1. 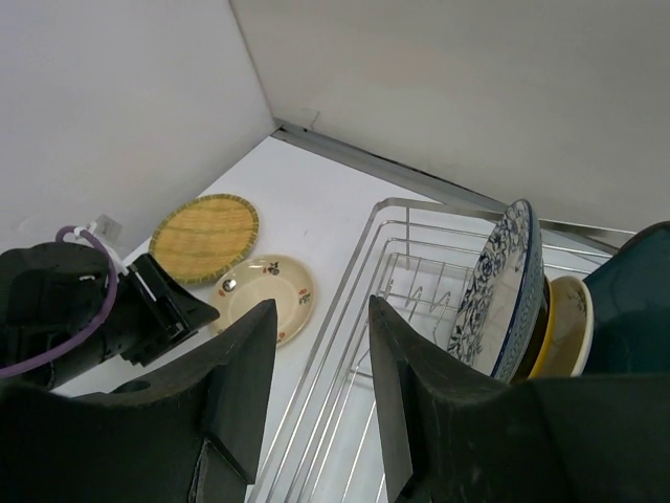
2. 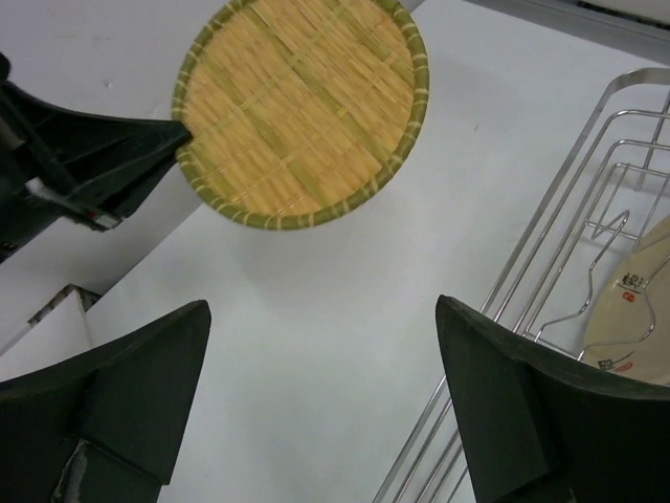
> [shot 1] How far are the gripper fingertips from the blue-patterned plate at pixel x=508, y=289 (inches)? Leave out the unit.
10.1
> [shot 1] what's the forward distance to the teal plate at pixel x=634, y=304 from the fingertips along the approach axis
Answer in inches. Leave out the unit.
3.7
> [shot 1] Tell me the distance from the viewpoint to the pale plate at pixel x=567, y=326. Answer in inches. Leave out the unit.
13.0
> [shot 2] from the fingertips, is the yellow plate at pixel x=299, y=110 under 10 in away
Yes.
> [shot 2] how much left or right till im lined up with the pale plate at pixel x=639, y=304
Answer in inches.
8.7 to the right
